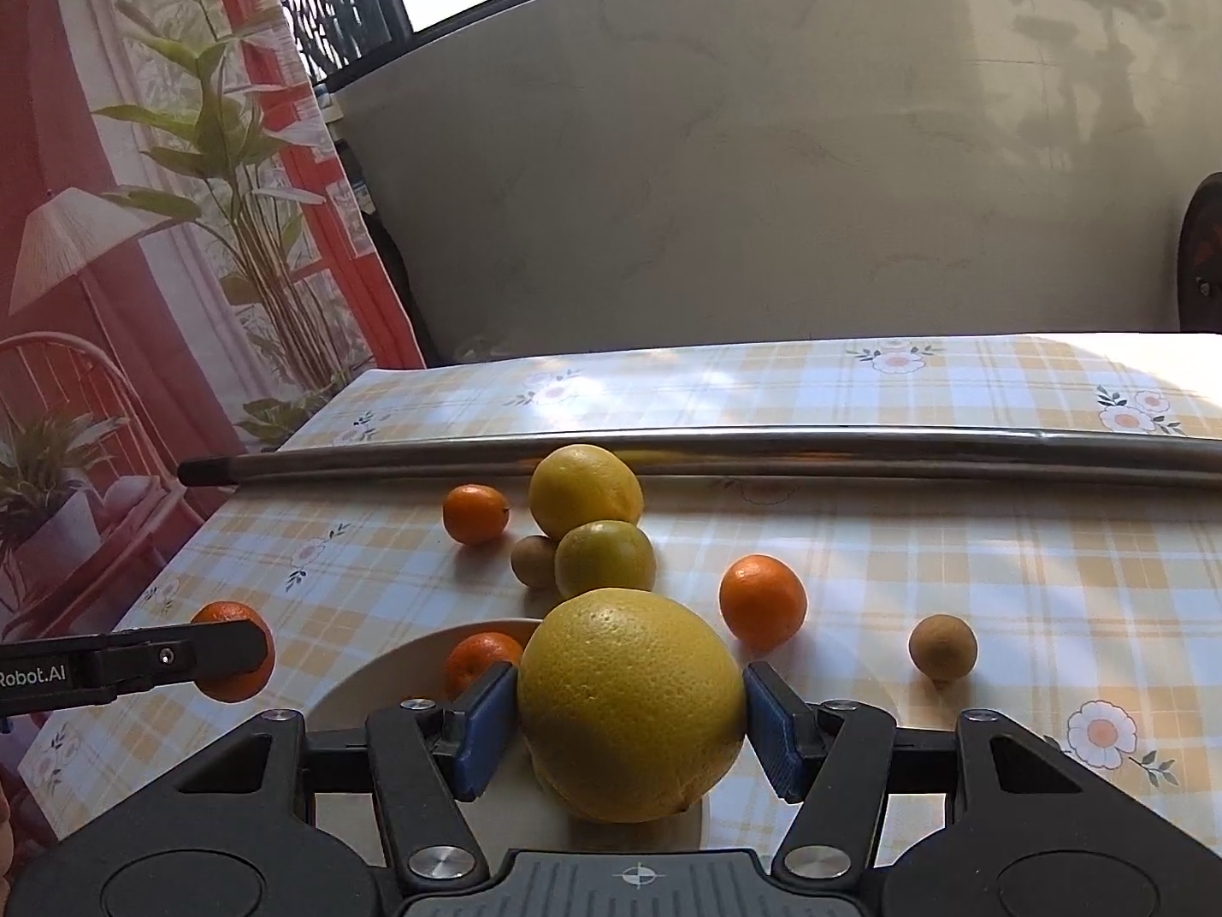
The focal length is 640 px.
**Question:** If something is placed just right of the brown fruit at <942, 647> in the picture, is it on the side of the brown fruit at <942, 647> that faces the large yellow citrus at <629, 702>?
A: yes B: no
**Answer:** B: no

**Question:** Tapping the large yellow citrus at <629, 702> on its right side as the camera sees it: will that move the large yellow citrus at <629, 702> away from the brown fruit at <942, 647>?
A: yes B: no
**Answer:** A: yes

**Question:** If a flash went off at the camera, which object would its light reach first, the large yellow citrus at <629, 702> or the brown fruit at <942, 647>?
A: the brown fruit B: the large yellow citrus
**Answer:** B: the large yellow citrus

